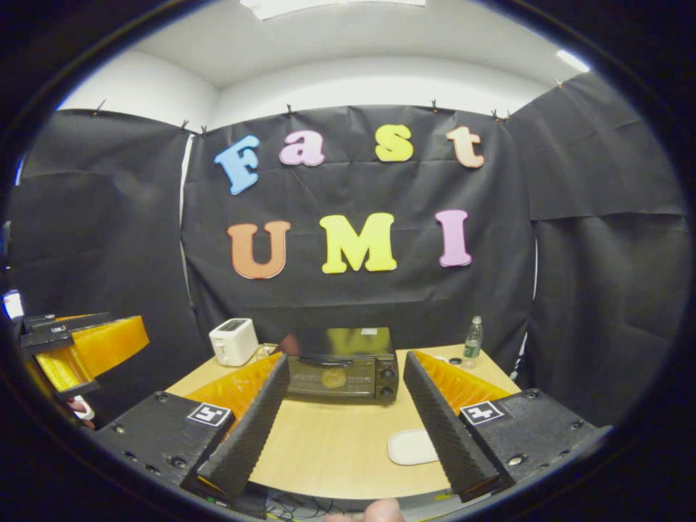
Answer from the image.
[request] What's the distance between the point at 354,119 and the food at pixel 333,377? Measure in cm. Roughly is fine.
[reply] 128 centimetres
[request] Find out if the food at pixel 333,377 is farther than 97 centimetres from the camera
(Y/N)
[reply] N
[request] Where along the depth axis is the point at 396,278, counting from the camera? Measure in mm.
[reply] 1055 millimetres
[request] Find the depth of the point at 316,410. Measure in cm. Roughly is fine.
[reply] 52 centimetres
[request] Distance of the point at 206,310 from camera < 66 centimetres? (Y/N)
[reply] N
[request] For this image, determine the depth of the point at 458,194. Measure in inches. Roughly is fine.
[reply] 40 inches
